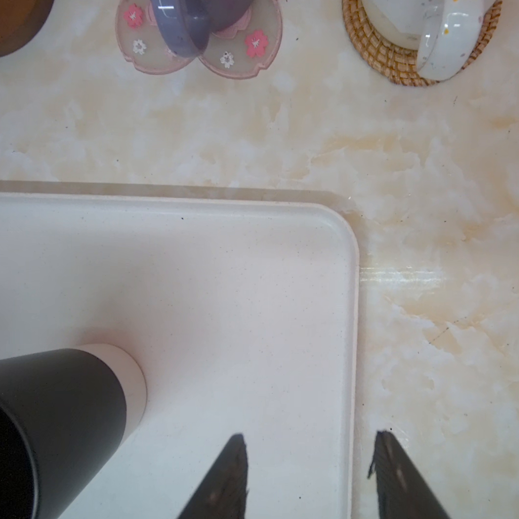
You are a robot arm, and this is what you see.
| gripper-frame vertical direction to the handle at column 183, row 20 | up |
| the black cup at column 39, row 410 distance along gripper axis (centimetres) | 3.5 |
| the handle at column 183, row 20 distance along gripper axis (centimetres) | 14.3 |
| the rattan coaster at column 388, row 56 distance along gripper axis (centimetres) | 20.0 |
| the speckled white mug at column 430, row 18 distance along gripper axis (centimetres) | 13.5 |
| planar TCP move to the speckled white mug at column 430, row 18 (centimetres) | 6.0 right, 11.9 up |
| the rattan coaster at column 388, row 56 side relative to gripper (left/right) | right |
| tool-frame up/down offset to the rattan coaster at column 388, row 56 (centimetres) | 10.8 up |
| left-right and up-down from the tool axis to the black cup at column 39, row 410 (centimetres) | 11.3 left, 2.4 down |
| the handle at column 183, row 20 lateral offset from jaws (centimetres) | 6.6 left |
